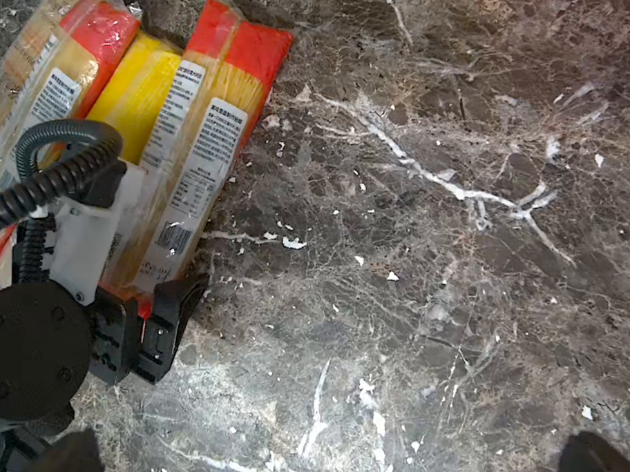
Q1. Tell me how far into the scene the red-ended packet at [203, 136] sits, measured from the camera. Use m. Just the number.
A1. 0.394

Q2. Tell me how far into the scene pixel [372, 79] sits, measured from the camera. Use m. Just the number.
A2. 0.375

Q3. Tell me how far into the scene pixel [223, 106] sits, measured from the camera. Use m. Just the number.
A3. 0.389

